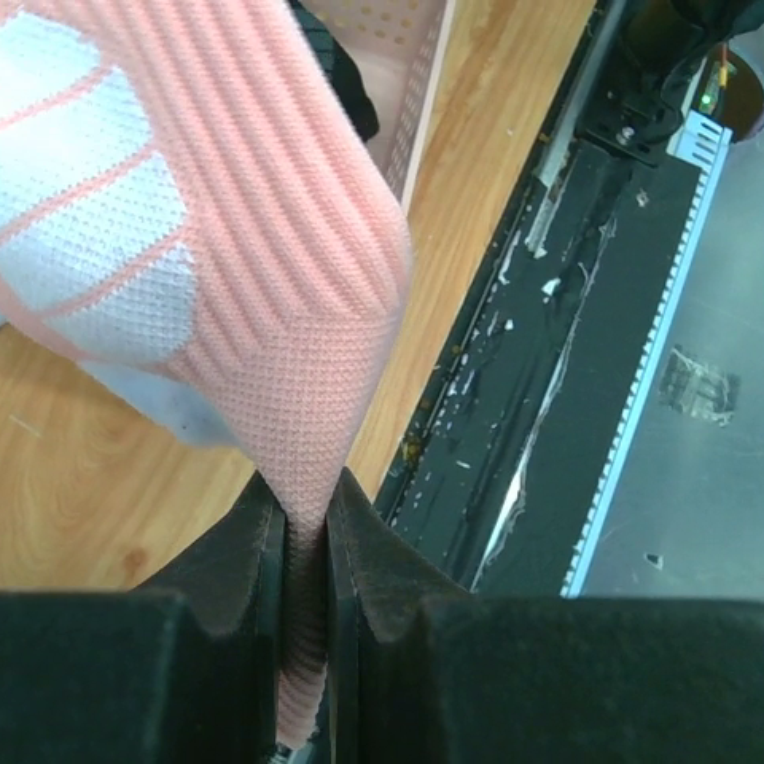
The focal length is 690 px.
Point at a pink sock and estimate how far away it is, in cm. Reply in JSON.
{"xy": [118, 150], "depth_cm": 10.6}
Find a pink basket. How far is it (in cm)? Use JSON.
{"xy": [390, 32], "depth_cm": 48.7}
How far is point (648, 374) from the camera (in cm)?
48.1
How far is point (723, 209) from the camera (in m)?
0.524
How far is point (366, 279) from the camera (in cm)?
11.3
